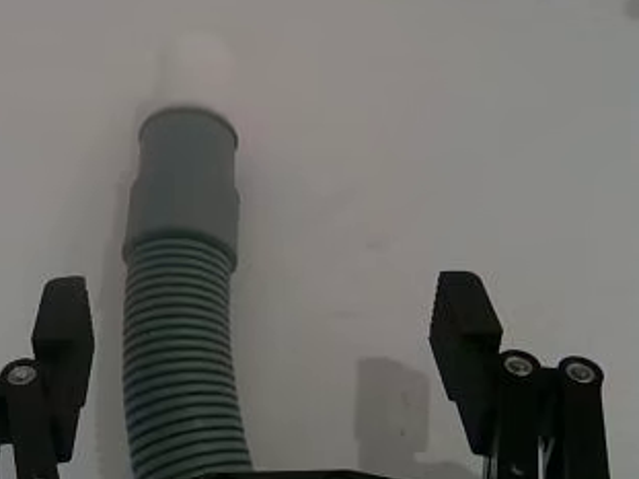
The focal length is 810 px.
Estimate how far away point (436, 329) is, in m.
0.169
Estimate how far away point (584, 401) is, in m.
0.141
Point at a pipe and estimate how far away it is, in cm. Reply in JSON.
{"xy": [185, 371], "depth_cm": 18.4}
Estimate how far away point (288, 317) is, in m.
0.221
